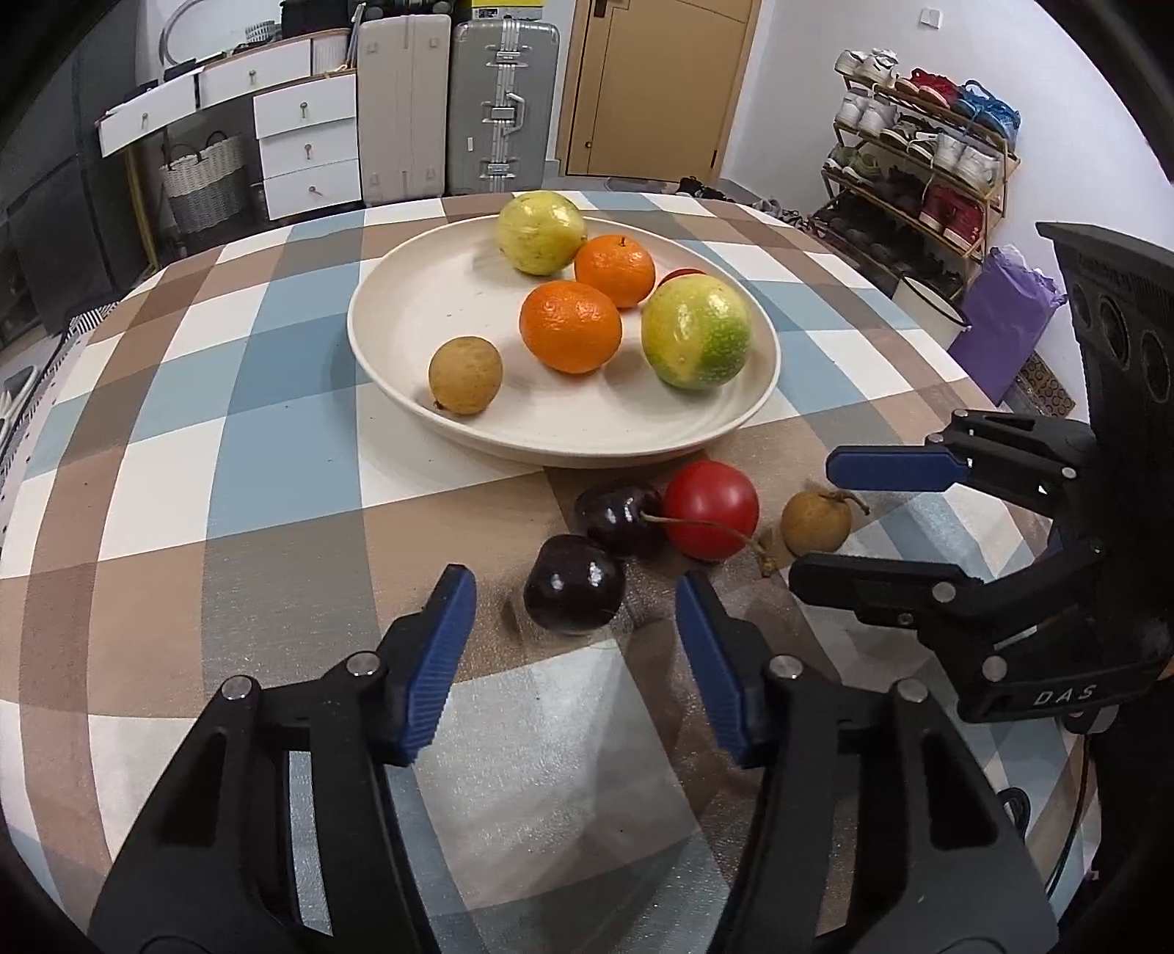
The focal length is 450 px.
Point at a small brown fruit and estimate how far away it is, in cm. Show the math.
Pixel: (467, 365)
Edge pixels: (465, 336), (465, 414)
Size in the image = 414 - 336 = 78 px
Real size ≈ 3.7 cm
Distance = focal length · real size / size in the image = 450 · 3.7 / 78 = 21.3 cm
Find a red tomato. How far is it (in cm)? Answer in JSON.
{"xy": [711, 492], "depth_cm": 16.8}
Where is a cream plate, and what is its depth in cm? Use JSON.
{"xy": [446, 282], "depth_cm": 28.8}
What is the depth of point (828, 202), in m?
1.73
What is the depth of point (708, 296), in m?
0.21
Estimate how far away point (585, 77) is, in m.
1.80
